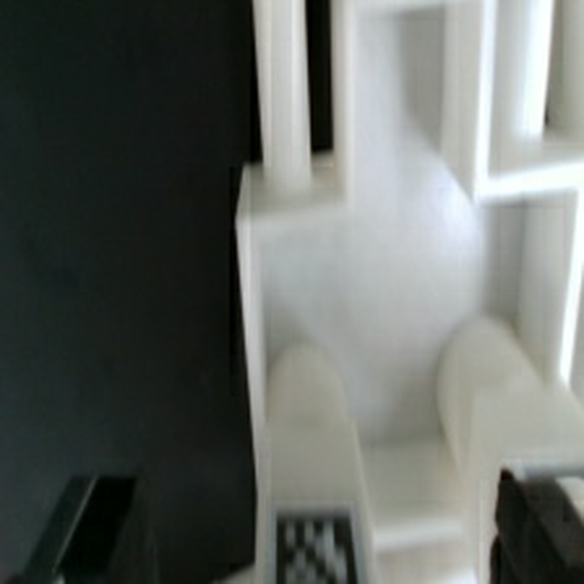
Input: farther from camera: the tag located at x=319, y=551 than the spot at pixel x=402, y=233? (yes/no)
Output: no
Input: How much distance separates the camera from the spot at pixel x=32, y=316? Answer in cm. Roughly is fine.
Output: around 15 cm
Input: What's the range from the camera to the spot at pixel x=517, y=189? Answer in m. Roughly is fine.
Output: around 0.11 m
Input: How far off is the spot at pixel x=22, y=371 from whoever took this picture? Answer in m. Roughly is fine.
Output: around 0.15 m
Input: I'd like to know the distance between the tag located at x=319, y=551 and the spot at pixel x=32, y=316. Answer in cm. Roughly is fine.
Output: around 12 cm
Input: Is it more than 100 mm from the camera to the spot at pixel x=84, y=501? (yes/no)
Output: no
